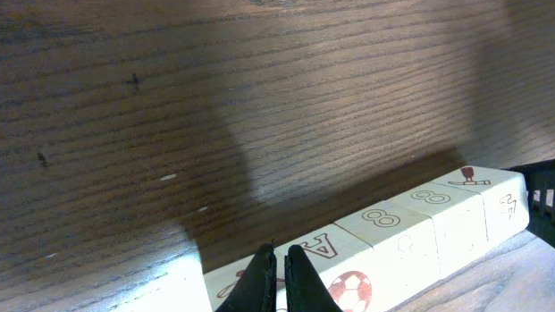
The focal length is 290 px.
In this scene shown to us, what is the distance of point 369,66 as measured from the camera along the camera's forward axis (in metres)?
0.134

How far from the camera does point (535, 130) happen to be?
0.608 feet

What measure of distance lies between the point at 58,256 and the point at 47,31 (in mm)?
72

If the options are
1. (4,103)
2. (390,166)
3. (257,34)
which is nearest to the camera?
(4,103)

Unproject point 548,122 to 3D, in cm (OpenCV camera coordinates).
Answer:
(18.1, -2.2, 18.9)

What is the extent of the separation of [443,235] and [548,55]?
15.8 centimetres

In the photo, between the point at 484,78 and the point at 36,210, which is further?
the point at 484,78

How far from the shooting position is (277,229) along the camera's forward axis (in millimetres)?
124

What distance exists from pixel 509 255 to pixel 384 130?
0.135m

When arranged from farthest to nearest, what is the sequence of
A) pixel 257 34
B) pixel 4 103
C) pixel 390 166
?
1. pixel 390 166
2. pixel 257 34
3. pixel 4 103

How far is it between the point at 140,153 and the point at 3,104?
0.132ft

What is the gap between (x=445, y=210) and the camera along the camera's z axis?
0.390ft

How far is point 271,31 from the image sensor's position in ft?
0.380

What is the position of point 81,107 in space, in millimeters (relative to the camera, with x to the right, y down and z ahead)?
(-64, -16, 95)

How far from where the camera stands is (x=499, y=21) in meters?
0.163

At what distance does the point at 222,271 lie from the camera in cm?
11.4

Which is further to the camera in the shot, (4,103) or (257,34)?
(257,34)

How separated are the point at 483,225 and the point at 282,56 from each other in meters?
0.114

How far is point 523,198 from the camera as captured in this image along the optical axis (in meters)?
0.134

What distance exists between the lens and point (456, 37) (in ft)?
0.499

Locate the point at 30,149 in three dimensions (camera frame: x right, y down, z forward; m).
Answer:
(-0.077, -0.002, 0.091)

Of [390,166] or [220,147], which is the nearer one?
[220,147]

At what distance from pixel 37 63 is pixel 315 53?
97 mm
